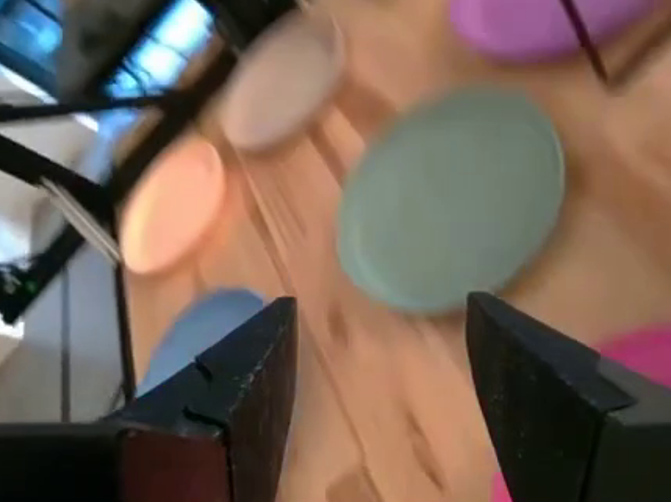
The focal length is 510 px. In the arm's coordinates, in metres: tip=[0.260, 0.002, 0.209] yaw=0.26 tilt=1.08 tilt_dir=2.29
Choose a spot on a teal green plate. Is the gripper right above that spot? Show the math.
Teal green plate: pixel (452, 196)
Where the gripper would land: (636, 447)
Error right in the image ~ -0.078 m
Error up in the image ~ 0.189 m
Image right, in the arm's axes = (cos(yaw), sin(yaw)) = (cos(0.26), sin(0.26)) = (0.966, 0.257)
Image up, in the arm's axes = (-sin(yaw), cos(yaw)) = (-0.257, 0.966)
Move = error right * image right + error up * image up = -0.078 * (0.966, 0.257) + 0.189 * (-0.257, 0.966) = (-0.124, 0.163) m
Goal = tip + move = (0.260, 0.002) + (-0.124, 0.163) = (0.136, 0.165) m
Distance to move = sqrt((-0.124)**2 + 0.163**2) = 0.205 m
Lined up (within 0.02 m)? 0.205 >= 0.02, so no
